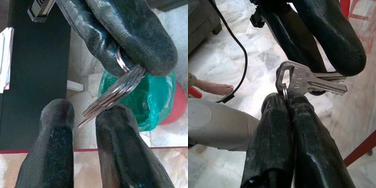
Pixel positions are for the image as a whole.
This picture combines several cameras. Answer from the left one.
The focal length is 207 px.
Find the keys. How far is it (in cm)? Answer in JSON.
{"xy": [109, 96], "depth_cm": 9.1}
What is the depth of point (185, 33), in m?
0.83
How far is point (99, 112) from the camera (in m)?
0.10
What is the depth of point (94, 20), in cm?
8.8
